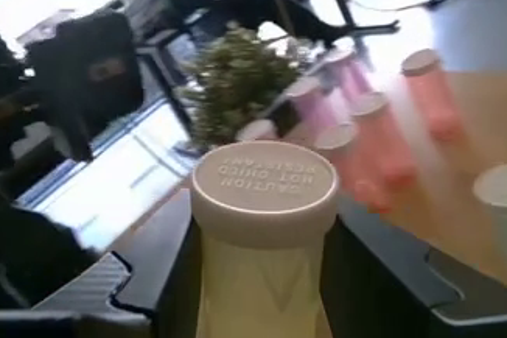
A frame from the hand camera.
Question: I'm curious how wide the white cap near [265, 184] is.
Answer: Roughly 0.9 inches.

